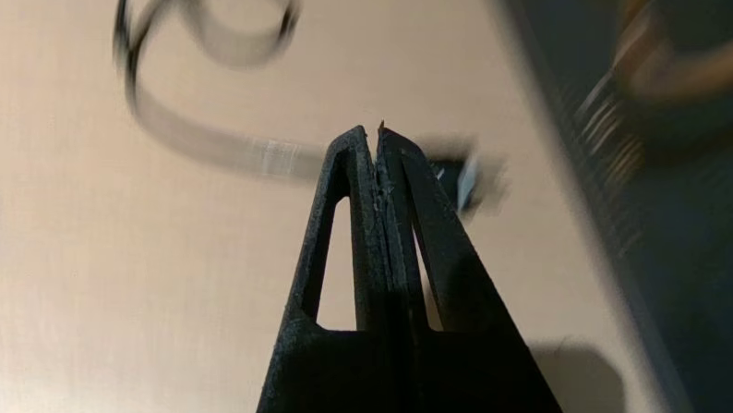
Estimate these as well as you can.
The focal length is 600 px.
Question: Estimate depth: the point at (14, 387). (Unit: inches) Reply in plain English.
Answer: The depth of the point at (14, 387) is 8.5 in.

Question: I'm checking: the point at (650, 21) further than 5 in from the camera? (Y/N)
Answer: Y

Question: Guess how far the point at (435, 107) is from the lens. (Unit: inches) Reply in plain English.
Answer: The camera is separated from the point at (435, 107) by 12.1 in.

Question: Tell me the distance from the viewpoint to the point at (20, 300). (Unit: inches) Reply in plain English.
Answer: The point at (20, 300) is at a depth of 9.1 in.

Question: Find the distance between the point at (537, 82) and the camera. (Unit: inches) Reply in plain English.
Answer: The distance from the camera to the point at (537, 82) comes out to 12.1 in.

